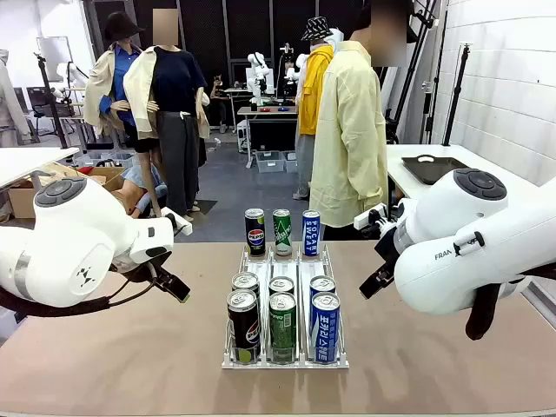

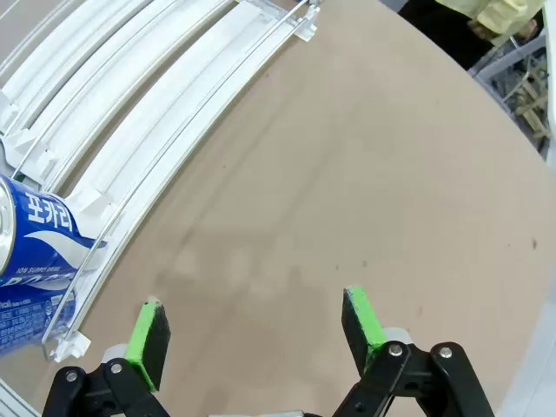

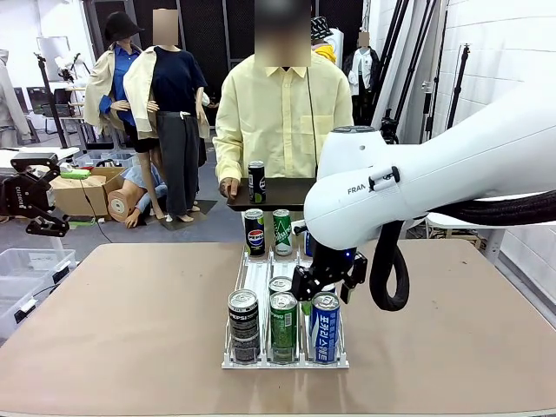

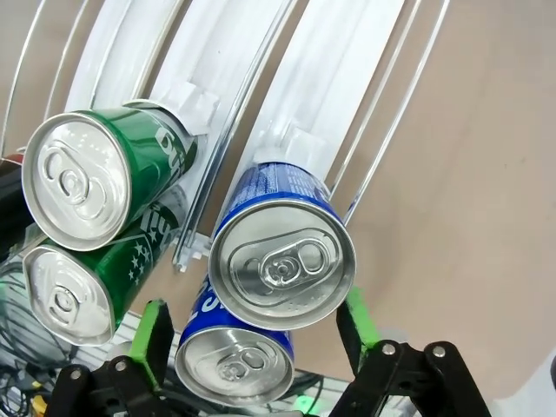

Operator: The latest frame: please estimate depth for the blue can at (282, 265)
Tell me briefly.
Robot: Close to 10.7 cm.
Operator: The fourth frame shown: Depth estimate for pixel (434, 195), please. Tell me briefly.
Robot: Roughly 25.0 cm.
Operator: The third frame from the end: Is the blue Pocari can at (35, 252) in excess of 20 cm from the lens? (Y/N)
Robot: N
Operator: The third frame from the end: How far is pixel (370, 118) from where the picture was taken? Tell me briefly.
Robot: Its depth is about 29.6 cm.
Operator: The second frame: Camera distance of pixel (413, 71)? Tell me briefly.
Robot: I'd estimate 32.3 cm.
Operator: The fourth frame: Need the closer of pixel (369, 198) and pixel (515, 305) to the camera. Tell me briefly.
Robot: I'd say pixel (369, 198).
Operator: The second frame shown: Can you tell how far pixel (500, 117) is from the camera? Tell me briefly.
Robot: Maybe 35.5 cm.
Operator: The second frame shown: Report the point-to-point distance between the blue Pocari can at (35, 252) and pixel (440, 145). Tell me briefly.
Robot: Roughly 36.6 cm.
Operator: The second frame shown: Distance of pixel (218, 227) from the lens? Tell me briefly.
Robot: About 24.9 cm.
